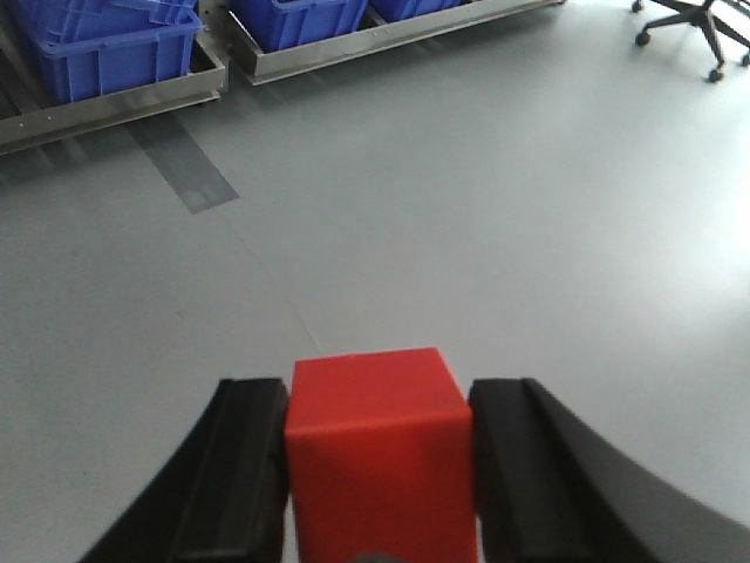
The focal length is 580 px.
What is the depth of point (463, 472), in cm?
11.1
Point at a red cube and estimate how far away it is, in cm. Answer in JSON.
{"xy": [379, 452], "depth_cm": 10.8}
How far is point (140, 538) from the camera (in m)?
0.08
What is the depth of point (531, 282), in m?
1.55
